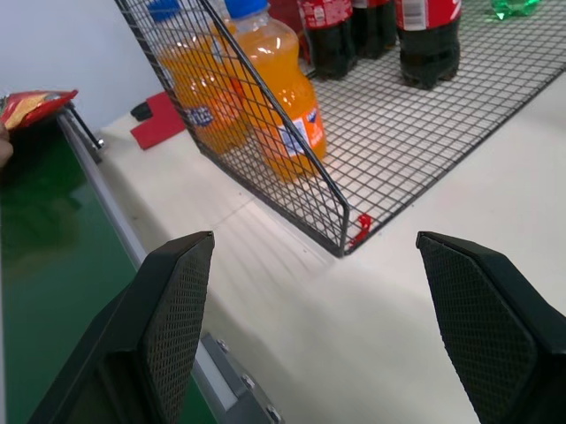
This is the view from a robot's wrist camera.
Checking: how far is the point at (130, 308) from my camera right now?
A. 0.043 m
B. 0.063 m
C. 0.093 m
B
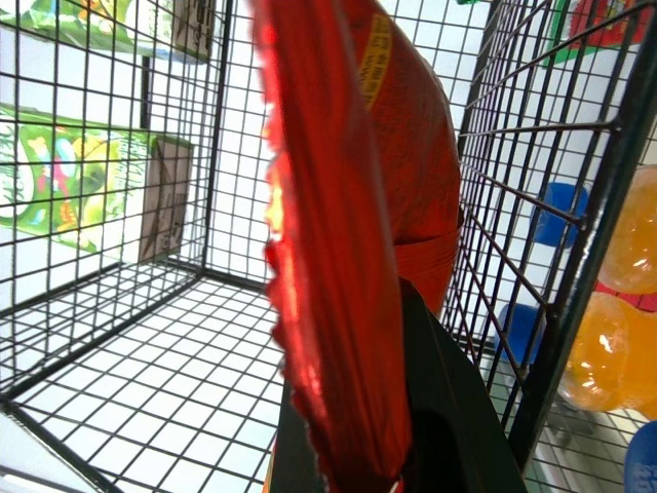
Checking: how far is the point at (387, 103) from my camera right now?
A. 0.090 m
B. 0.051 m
A
